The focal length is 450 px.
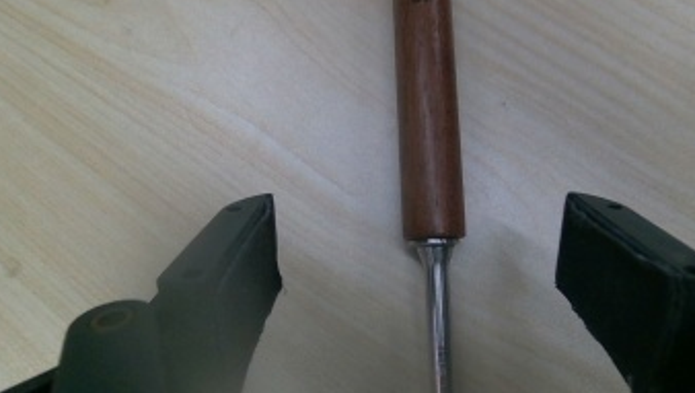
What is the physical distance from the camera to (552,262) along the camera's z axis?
4.90 inches

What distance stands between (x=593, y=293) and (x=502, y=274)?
0.146 feet

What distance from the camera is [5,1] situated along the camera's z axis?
166mm

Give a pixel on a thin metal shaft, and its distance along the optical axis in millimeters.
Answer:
(439, 350), 119 millimeters

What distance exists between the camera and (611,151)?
0.127 meters

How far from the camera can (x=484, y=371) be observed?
12.2 cm

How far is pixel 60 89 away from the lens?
15.6 centimetres

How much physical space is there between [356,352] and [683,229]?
0.100 m

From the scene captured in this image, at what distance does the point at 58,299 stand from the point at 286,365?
0.245ft

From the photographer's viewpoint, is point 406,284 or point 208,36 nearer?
point 406,284

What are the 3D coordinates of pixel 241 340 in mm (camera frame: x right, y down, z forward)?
(-18, 25, 78)

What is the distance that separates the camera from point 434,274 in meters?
0.120

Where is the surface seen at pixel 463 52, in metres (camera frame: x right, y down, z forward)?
(0.037, -0.046, 0.139)

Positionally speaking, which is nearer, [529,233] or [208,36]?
[529,233]

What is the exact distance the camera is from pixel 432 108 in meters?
0.120

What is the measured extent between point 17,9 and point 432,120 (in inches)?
6.02

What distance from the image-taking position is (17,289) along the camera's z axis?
5.75 inches

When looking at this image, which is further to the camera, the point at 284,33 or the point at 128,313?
the point at 284,33

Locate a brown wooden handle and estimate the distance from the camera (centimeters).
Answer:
[428, 93], 12.2 centimeters
